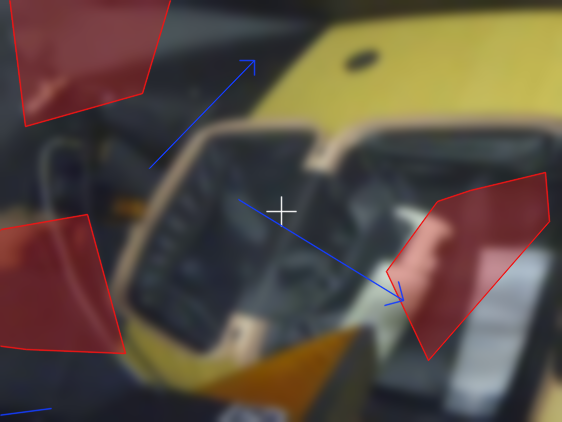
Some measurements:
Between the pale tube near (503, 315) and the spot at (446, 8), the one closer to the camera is the pale tube near (503, 315).
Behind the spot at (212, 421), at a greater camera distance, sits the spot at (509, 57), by 28.4cm.
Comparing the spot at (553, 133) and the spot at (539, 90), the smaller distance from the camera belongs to the spot at (553, 133).
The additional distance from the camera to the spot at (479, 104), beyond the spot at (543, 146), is 12.5cm.
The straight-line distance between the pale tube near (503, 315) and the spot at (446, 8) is 49.1cm.
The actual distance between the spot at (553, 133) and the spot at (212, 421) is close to 28.3cm.
